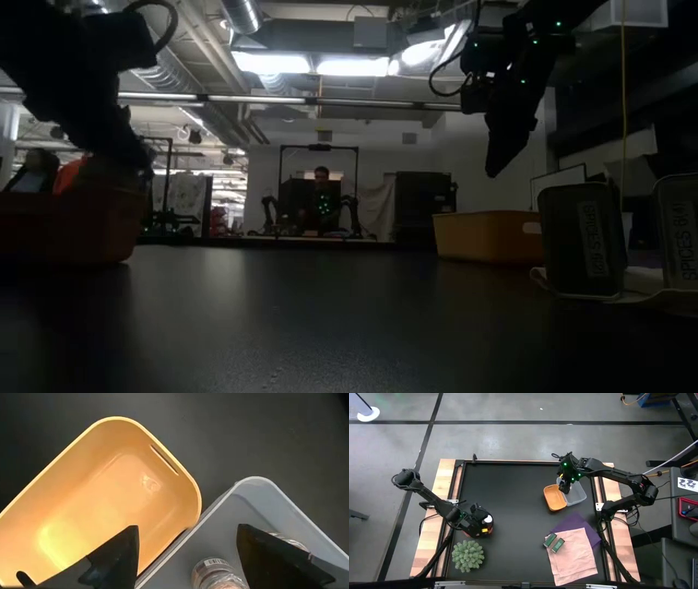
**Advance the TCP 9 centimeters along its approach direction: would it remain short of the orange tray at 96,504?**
yes

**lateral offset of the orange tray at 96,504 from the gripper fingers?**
7.6 centimeters left

